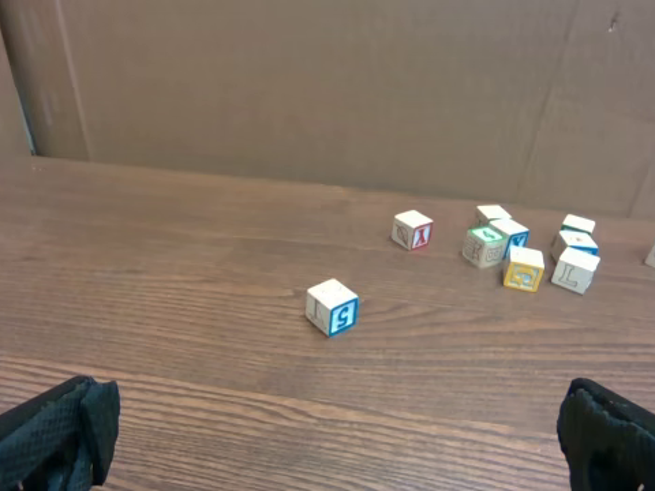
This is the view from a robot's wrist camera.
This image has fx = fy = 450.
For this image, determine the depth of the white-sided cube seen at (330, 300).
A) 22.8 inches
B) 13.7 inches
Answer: B) 13.7 inches
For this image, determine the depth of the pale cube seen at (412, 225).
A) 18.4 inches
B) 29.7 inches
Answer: A) 18.4 inches
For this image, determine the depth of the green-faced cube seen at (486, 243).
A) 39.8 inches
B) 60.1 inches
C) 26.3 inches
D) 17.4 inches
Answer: D) 17.4 inches
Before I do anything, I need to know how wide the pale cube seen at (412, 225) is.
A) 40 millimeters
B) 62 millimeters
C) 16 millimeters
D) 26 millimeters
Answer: A) 40 millimeters
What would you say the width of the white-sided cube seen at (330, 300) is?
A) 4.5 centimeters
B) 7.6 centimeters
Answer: A) 4.5 centimeters
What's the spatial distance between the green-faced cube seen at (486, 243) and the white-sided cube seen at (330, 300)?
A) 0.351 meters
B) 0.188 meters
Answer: B) 0.188 meters
